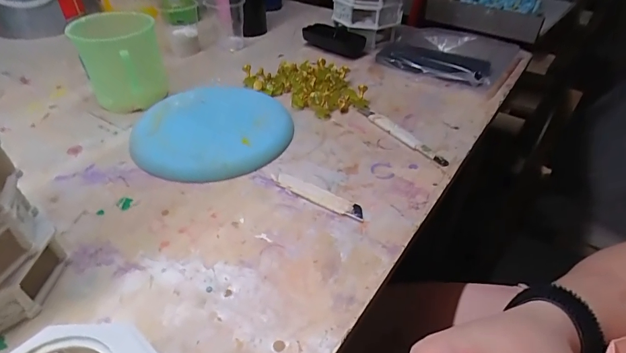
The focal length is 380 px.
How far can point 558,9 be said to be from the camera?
935 millimetres

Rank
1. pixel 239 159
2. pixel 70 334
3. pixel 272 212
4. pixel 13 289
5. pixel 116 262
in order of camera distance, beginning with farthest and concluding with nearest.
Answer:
pixel 239 159, pixel 272 212, pixel 116 262, pixel 13 289, pixel 70 334

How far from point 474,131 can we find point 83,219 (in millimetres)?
436

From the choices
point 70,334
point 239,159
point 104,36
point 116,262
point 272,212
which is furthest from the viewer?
point 104,36

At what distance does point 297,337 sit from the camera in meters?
0.26

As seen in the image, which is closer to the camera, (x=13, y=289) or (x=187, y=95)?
(x=13, y=289)

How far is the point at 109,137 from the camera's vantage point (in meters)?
0.45

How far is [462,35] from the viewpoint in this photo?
668mm

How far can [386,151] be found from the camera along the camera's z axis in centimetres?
43.6

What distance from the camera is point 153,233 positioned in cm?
33.4

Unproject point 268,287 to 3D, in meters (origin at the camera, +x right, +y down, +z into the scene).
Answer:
(-0.034, 0.086, 0.293)

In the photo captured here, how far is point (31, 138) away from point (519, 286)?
598 mm

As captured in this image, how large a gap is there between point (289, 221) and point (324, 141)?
0.14 meters

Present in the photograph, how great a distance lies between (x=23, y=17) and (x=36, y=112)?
12.85 inches

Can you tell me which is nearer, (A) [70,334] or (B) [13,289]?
(A) [70,334]

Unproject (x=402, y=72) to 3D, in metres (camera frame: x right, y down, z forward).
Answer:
(0.141, -0.164, 0.598)

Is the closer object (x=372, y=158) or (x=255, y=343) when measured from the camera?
(x=255, y=343)

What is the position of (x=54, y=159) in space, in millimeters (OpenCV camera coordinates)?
(-284, -18, 417)

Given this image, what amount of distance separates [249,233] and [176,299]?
81 millimetres

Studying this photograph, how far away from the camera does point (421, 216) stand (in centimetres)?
35.4

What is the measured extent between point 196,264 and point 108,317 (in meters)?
0.07

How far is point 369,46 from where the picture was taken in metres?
0.68

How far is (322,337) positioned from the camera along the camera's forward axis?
0.26 m
